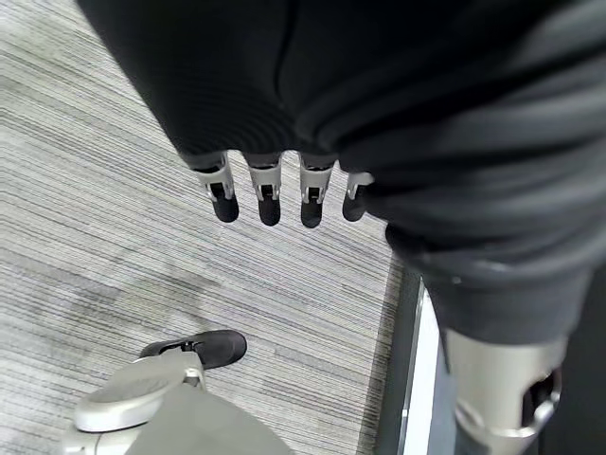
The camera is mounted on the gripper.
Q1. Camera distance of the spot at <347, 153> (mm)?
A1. Roughly 71 millimeters from the viewpoint.

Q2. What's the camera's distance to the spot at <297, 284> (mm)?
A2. Looks like 658 millimeters.

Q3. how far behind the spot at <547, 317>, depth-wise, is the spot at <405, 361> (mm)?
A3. 534 millimeters behind.

